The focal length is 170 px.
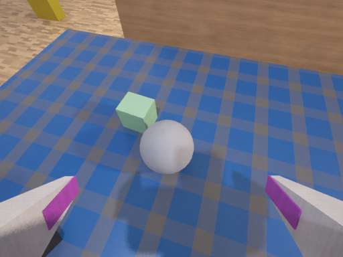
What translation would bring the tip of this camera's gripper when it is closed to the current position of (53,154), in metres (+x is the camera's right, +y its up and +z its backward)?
(-0.171, -0.006, -0.146)

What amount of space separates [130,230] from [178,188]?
2.81 inches

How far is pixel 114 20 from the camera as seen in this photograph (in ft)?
5.75

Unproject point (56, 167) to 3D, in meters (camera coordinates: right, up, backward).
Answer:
(-0.159, -0.054, -0.233)

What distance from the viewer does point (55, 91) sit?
310 millimetres

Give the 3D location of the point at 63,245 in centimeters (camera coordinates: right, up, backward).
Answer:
(-11.8, -12.9, -18.6)

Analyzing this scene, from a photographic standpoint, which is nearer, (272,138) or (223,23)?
(272,138)

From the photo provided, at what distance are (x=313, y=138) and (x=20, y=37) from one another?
90.95 inches

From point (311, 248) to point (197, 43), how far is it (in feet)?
2.18

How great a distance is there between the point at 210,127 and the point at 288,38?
48.5cm

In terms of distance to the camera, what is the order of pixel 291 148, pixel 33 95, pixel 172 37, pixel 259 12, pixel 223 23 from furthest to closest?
1. pixel 172 37
2. pixel 223 23
3. pixel 259 12
4. pixel 33 95
5. pixel 291 148

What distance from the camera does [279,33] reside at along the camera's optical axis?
517 mm

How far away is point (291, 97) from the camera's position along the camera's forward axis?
294mm

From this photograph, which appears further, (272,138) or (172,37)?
(172,37)

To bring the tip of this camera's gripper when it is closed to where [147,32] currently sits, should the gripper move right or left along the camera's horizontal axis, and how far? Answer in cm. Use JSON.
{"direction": "left", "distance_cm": 9.1}

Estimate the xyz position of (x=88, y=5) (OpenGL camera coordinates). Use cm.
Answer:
(-95.6, 142.8, -194.9)

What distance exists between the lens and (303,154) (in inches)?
9.36

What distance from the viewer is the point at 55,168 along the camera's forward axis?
23.2 centimetres

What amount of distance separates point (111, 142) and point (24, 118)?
159 mm

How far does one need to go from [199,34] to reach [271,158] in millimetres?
519

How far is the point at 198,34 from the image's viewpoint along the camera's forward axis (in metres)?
0.59

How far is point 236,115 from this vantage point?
27.5cm

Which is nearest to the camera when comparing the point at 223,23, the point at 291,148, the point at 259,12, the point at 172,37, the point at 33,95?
the point at 291,148

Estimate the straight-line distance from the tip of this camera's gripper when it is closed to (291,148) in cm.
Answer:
22.6

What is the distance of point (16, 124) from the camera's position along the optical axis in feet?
0.89
